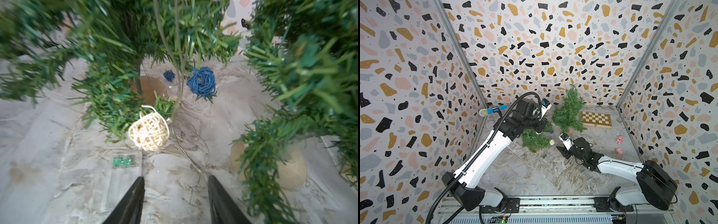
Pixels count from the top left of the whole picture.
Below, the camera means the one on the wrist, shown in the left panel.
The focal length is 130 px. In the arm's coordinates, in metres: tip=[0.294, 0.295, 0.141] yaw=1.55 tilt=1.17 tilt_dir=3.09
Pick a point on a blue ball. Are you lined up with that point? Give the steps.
Blue ball: pixel (201, 83)
Where the gripper would land, going straight down: (171, 204)
Error right in the picture ≈ 0.023 m
Error up in the picture ≈ 0.081 m
Picture right, in the arm's axes = (cos(yaw), sin(yaw)) = (cos(1.55), sin(1.55)) = (0.021, 1.000)
Picture up, in the arm's axes = (-sin(yaw), cos(yaw)) = (-1.000, 0.021)
Move = error right × picture right + error up × picture up = 0.023 × (0.021, 1.000) + 0.081 × (-1.000, 0.021) = (-0.081, 0.025) m
Goal = tip + move = (0.294, 0.295) + (-0.081, 0.025) = (0.213, 0.320) m
Length of the move = √((-0.081)² + 0.025²) = 0.085 m
Lined up (within 0.02 m)? 0.085 ≥ 0.02, so no
